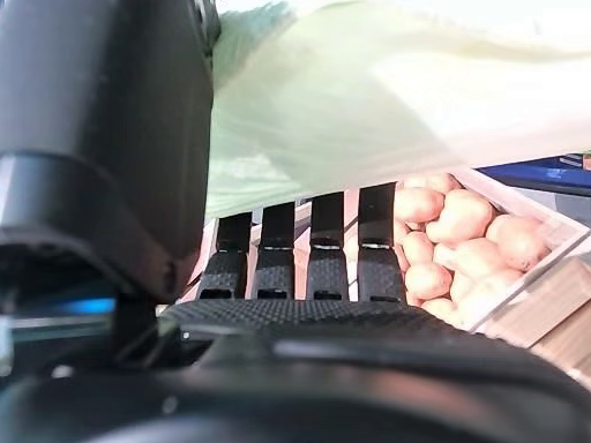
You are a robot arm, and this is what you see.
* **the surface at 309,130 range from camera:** 4.0 inches
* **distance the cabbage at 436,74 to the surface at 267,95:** 1.9 inches
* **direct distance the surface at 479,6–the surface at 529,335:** 15.3 inches
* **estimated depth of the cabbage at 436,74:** 3.8 inches
